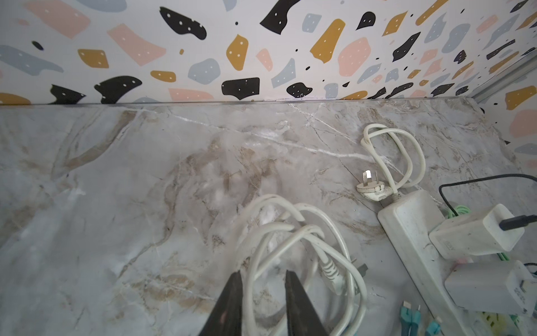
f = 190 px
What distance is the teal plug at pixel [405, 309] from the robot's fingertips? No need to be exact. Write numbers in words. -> Twenty-two centimetres.
